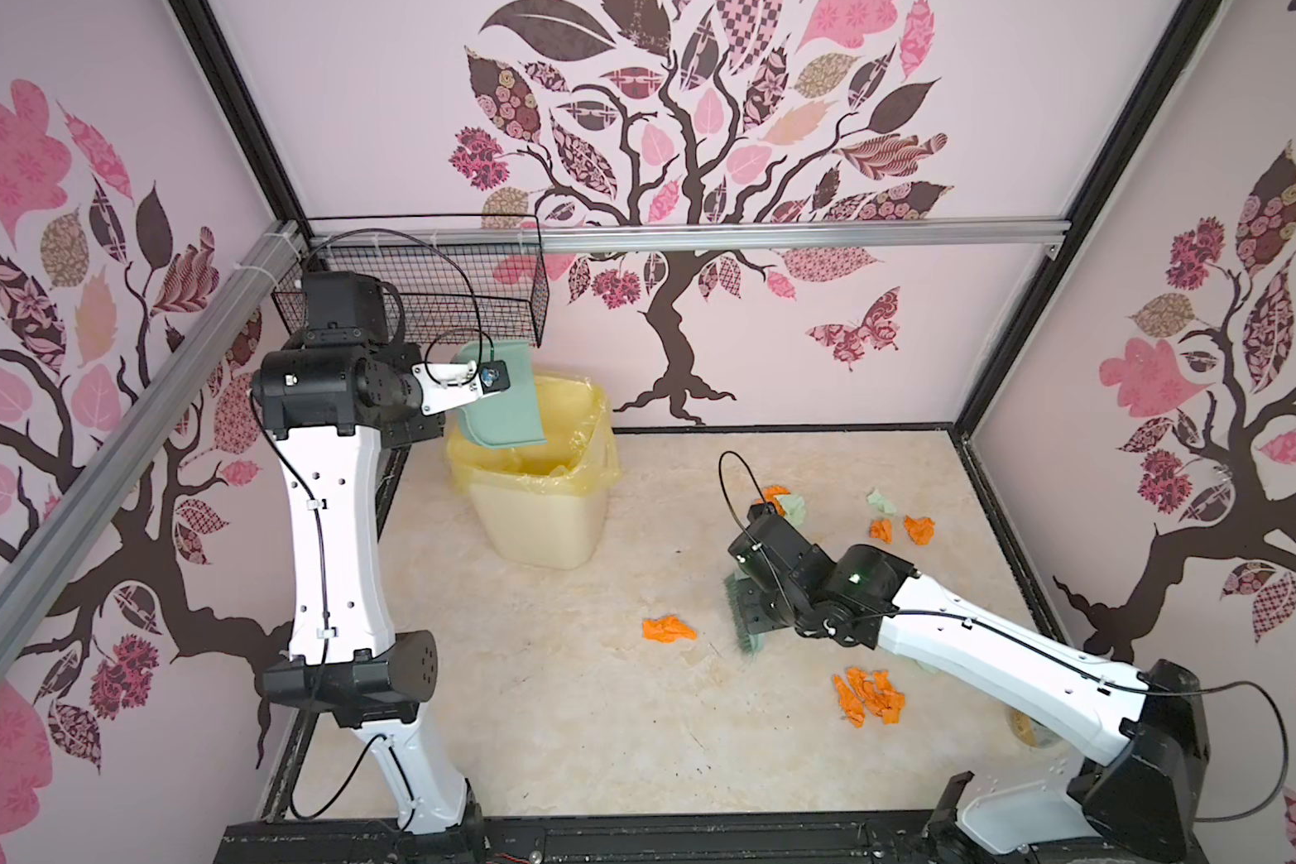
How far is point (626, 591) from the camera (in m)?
0.995
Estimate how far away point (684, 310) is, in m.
1.080
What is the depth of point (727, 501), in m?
0.584
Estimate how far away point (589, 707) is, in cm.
88.8
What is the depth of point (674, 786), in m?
0.816
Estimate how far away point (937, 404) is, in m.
1.263
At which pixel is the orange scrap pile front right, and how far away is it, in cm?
(859, 693), 87.7 cm
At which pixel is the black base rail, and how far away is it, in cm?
(889, 853), 75.1 cm
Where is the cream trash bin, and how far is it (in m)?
(530, 525), 0.945 m
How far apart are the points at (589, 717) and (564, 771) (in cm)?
8.0
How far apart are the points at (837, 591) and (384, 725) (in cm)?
42.0
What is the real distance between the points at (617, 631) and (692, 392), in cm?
51.0
